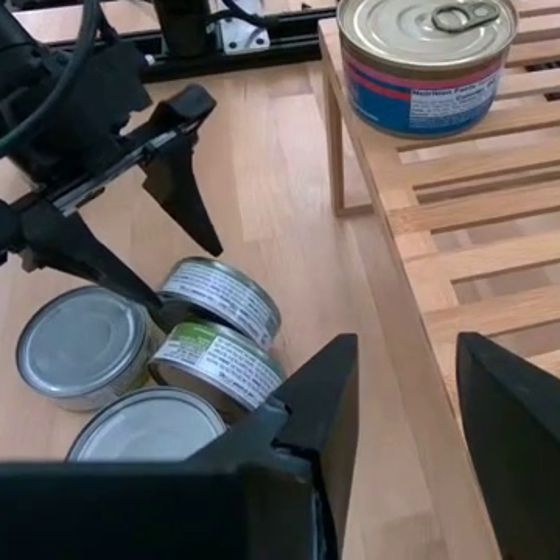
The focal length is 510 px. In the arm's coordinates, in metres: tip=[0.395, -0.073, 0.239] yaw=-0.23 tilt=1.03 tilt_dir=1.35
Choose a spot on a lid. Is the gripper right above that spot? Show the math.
Lid: pixel (161, 422)
Going straight down, the gripper lands at: (385, 480)
Gap right in the image ≈ -0.115 m
Gap up in the image ≈ 0.056 m
Image right, in the arm's axes = (cos(yaw), sin(yaw)) = (cos(-0.23), sin(-0.23)) = (0.974, -0.228)
Image up, in the arm's axes = (-sin(yaw), cos(yaw)) = (0.228, 0.974)
Move = gap right × image right + gap up × image up = -0.115 × (0.974, -0.228) + 0.056 × (0.228, 0.974) = (-0.099, 0.081) m
New position = tip + move = (0.395, -0.073) + (-0.099, 0.081) = (0.296, 0.008) m
Distance to move = √((-0.099)² + 0.081²) = 0.128 m
Lined up (within 0.02 m)? 0.128 ≥ 0.02, so no
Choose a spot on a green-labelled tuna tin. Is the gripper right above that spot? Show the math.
Green-labelled tuna tin: pixel (209, 363)
Going straight down, the gripper lands at: (385, 480)
Gap right in the image ≈ -0.091 m
Gap up in the image ≈ 0.085 m
Image right, in the arm's axes = (cos(yaw), sin(yaw)) = (cos(-0.23), sin(-0.23)) = (0.974, -0.228)
Image up, in the arm's axes = (-sin(yaw), cos(yaw)) = (0.228, 0.974)
Move = gap right × image right + gap up × image up = -0.091 × (0.974, -0.228) + 0.085 × (0.228, 0.974) = (-0.069, 0.104) m
New position = tip + move = (0.395, -0.073) + (-0.069, 0.104) = (0.326, 0.031) m
Distance to move = √((-0.069)² + 0.104²) = 0.125 m
Lined up (within 0.02 m)? 0.125 ≥ 0.02, so no
